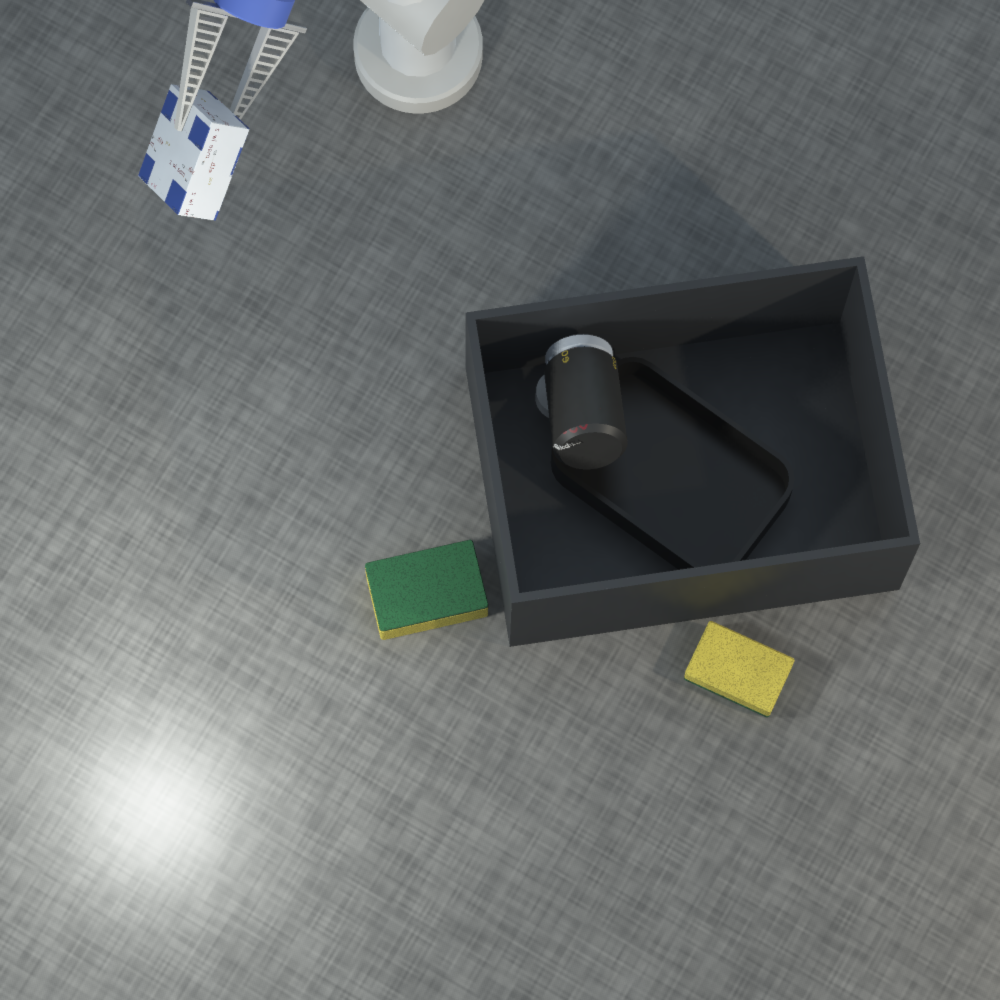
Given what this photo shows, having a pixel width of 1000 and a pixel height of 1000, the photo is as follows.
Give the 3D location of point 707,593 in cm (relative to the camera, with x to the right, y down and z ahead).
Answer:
(20.4, 9.2, 338.5)

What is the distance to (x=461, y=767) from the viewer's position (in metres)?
3.432

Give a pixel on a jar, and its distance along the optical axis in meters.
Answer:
(584, 402), 3.380 meters

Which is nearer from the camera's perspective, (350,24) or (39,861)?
(39,861)

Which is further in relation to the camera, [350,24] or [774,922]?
[350,24]

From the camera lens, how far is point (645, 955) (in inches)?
133.06

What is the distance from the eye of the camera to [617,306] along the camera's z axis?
134.49 inches

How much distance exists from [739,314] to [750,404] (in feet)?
0.336

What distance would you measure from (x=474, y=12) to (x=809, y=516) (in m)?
0.617

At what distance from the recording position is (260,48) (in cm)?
327.5

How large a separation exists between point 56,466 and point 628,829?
69.3 cm

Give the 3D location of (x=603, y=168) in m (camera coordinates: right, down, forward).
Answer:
(0.109, -0.349, 3.619)

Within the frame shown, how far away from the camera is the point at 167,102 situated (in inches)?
130.12

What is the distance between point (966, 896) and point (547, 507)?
57.4 centimetres

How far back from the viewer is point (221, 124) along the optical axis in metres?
3.248

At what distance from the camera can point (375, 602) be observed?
3439 mm

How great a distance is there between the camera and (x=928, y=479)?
3.523m
